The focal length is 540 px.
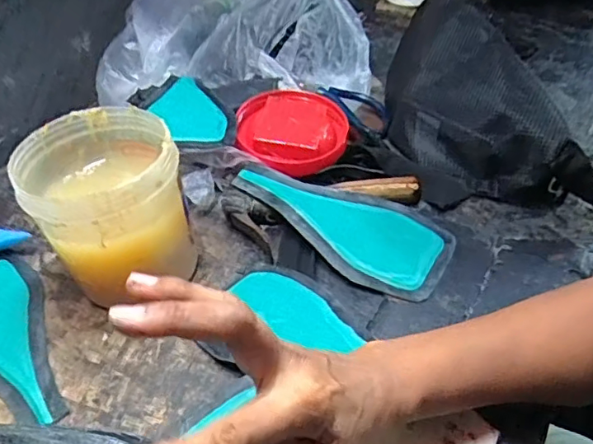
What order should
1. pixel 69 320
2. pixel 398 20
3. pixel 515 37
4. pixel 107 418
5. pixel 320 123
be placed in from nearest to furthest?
1. pixel 107 418
2. pixel 69 320
3. pixel 320 123
4. pixel 515 37
5. pixel 398 20

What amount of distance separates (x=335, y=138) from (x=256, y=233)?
0.511 feet

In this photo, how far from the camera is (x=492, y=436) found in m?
0.340

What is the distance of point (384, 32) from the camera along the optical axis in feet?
2.897

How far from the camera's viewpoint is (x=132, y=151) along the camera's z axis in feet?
1.623

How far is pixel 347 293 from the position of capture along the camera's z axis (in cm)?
47.2

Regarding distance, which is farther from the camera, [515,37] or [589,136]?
[515,37]

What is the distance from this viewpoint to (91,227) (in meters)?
0.398

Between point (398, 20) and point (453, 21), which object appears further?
point (398, 20)

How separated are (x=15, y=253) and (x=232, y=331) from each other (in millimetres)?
394

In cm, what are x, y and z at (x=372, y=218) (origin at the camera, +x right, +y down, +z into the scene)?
(7.3, -0.2, 51.8)

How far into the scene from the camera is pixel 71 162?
0.488 metres

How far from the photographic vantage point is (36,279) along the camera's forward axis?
510 millimetres

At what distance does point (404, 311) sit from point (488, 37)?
326 millimetres

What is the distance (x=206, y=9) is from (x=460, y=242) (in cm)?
46.4

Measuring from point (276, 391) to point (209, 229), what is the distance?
1.060ft

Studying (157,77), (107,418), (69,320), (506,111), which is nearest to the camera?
(107,418)

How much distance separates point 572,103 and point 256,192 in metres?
0.426

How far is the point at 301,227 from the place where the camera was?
1.669 ft

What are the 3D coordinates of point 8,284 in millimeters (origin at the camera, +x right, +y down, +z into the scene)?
(-263, 59, 502)

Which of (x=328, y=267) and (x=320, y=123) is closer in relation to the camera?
(x=328, y=267)

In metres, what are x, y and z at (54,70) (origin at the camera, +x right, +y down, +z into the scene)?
(-0.307, -0.190, 0.732)

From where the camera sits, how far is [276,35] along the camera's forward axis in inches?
29.18
